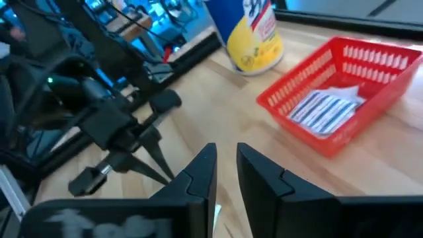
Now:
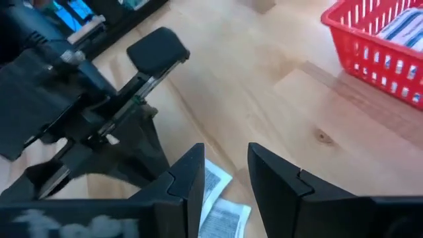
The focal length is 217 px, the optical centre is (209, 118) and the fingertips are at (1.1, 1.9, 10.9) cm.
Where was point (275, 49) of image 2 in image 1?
[245, 112]
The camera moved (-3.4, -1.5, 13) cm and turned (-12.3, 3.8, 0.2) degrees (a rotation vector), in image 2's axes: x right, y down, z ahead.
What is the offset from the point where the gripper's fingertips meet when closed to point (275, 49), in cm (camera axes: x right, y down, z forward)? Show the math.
Match in image 1: (245, 112)
Lens distortion: small
Corrected for the turn = (245, 112) rotated by (12.3, -3.8, -0.2) degrees = (231, 65)
Shift in x = 231 - 275 = -44 px
Pixels from centre = 231 - 209 = 22 px
Depth = (focal length · move right - pixels from centre · move ahead) / shift = (217 · (-3.4) - 22 · 13) / (-44) = (-737.8 - 286) / (-44) = -1023.8 / (-44) = 23.3 cm
Right of the camera = (x - centre x) · depth / focal length = (275 - 209) · 23.3 / 217 = 7.1 cm
Down from the camera = (y - centre y) · depth / focal length = (49 - 118) · 23.3 / 217 = -7.4 cm
From the fingertips = (right, down, depth) - fingertips = (7.1, -7.4, 23.3) - (1.1, 1.9, 10.9) = (6.0, -9.3, 12.4) cm
Between the fingers? no
